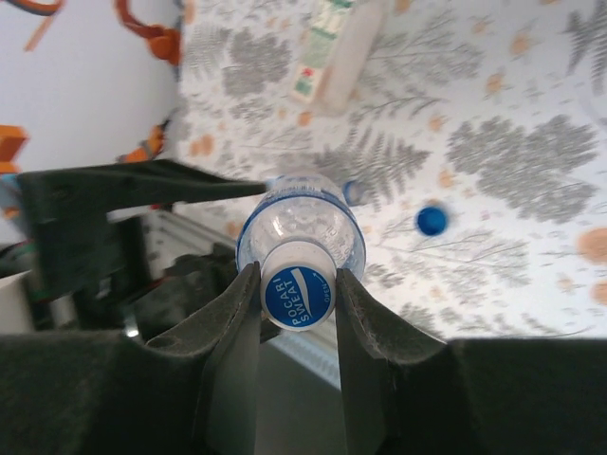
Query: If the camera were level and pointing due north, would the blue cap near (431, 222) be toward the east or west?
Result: east
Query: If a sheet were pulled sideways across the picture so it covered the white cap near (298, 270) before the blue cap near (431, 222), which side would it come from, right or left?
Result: left
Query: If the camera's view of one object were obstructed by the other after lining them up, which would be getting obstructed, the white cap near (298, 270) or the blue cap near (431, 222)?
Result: the blue cap
